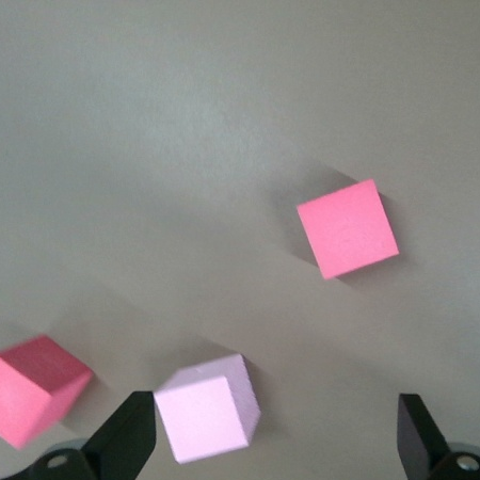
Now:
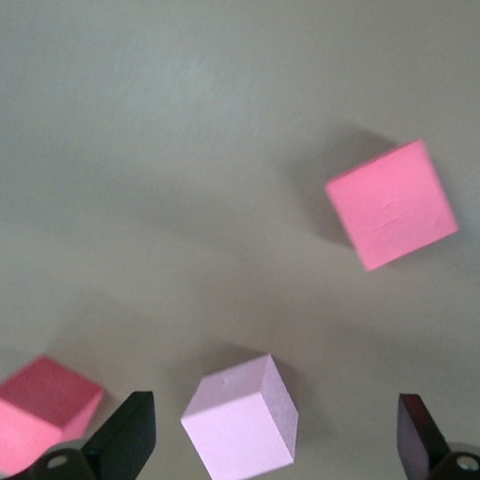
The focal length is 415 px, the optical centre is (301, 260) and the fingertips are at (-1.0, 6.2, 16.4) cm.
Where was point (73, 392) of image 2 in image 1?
[65, 367]
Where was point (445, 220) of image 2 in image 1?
[389, 244]
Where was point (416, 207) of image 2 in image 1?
[366, 231]
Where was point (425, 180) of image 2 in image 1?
[375, 211]
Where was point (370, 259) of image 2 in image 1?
[328, 270]
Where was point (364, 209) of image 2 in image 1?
[325, 229]
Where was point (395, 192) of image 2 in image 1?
[350, 217]
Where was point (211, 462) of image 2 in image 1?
[175, 435]
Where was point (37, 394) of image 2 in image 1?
[35, 363]
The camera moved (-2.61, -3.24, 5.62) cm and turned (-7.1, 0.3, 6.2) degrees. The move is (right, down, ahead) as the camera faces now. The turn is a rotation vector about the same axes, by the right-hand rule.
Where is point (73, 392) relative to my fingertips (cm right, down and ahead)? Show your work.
In image 1: (65, 367)
Lens distortion: small
With the camera's turn undone = (65, 367) rotated by (7.1, -0.3, -6.2) degrees = (79, 338)
Shift in y = 338 − 392 = -54 px
Pixels from centre = 338 − 260 = 78 px
Depth = (focal length × move down − pixels from centre × move ahead) / shift = (415 × (-3.24) − 78 × 5.62) / (-54) = (-1344.6 − 438.36) / (-54) = -1782.96 / (-54) = 33.0 cm
Right of the camera ≈ -18.4 cm
Down from the camera ≈ 10.6 cm
Offset = (right, down, depth) − fingertips = (-18.4, 10.6, 33.0) − (-1.0, 6.2, 16.4) = (-17.4, 4.4, 16.6) cm
Between the fingers? no
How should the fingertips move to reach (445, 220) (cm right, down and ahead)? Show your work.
In image 1: (389, 244)
Lens distortion: small
With the camera's turn undone = (389, 244) rotated by (7.1, -0.3, -6.2) degrees = (383, 183)
Shift in x = 383 − 445 = -62 px
Pixels from centre = 383 − 301 = 82 px
Depth = (focal length × move right − pixels from centre × move ahead) / shift = (415 × (-2.61) − 82 × 5.62) / (-62) = (-1083.15 − 460.84) / (-62) = -1543.99 / (-62) = 24.9 cm
Right of the camera = (x − centre x) × depth / focal length = (445 − 301) × 24.9 / 415 = 8.6 cm
Down from the camera = (y − centre y) × depth / focal length = (220 − 260) × 24.9 / 415 = -2.4 cm
Offset = (right, down, depth) − fingertips = (8.6, -2.4, 24.9) − (-1.0, 6.2, 16.4) = (9.6, -8.6, 8.5) cm
Between the fingers? no
